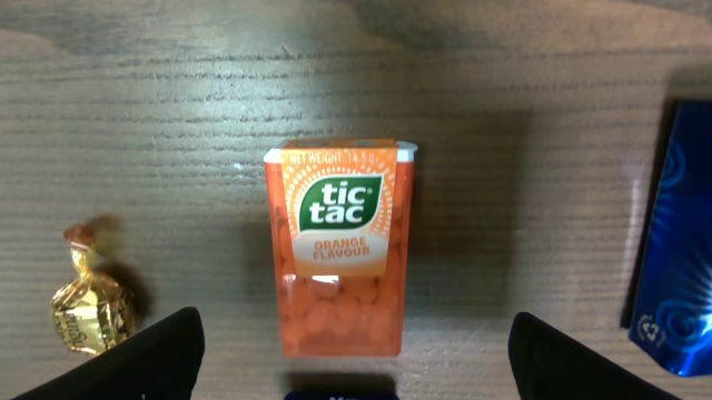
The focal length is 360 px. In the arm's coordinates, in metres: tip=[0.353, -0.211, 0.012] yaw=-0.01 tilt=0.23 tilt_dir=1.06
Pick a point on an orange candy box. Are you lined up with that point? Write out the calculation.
Orange candy box: pixel (338, 261)
Going straight down, the gripper lands at: (347, 316)
Gap right in the image ≈ -0.003 m
Gap up in the image ≈ 0.018 m
Image right, in the arm's axes = (cos(yaw), sin(yaw)) = (cos(-0.01), sin(-0.01)) = (1.000, -0.010)
Image up, in the arm's axes = (-sin(yaw), cos(yaw)) = (0.010, 1.000)
Move = gap right * image right + gap up * image up = -0.003 * (1.000, -0.010) + 0.018 * (0.010, 1.000) = (-0.003, 0.018) m
Goal = tip + move = (0.353, -0.211) + (-0.003, 0.018) = (0.350, -0.193) m
Distance to move = sqrt((-0.003)^2 + 0.018^2) = 0.018 m
Lined up (within 0.02 m)? 0.018 < 0.02, so yes
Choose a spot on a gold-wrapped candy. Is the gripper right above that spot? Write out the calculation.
Gold-wrapped candy: pixel (90, 302)
Going straight down, the gripper lands at: (347, 316)
Gap right in the image ≈ -0.074 m
Gap up in the image ≈ 0.004 m
Image right, in the arm's axes = (cos(yaw), sin(yaw)) = (cos(-0.01), sin(-0.01)) = (1.000, -0.010)
Image up, in the arm's axes = (-sin(yaw), cos(yaw)) = (0.010, 1.000)
Move = gap right * image right + gap up * image up = -0.074 * (1.000, -0.010) + 0.004 * (0.010, 1.000) = (-0.074, 0.005) m
Goal = tip + move = (0.353, -0.211) + (-0.074, 0.005) = (0.279, -0.206) m
Distance to move = sqrt((-0.074)^2 + 0.005^2) = 0.074 m
Lined up (within 0.02 m)? 0.074 >= 0.02, so no
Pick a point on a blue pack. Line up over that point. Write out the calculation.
Blue pack: pixel (673, 277)
Going straight down, the gripper lands at: (347, 316)
Gap right in the image ≈ 0.090 m
Gap up in the image ≈ 0.013 m
Image right, in the arm's axes = (cos(yaw), sin(yaw)) = (cos(-0.01), sin(-0.01)) = (1.000, -0.010)
Image up, in the arm's axes = (-sin(yaw), cos(yaw)) = (0.010, 1.000)
Move = gap right * image right + gap up * image up = 0.090 * (1.000, -0.010) + 0.013 * (0.010, 1.000) = (0.090, 0.012) m
Goal = tip + move = (0.353, -0.211) + (0.090, 0.012) = (0.443, -0.199) m
Distance to move = sqrt(0.090^2 + 0.012^2) = 0.091 m
Lined up already (within 0.02 m)? 0.091 >= 0.02, so no
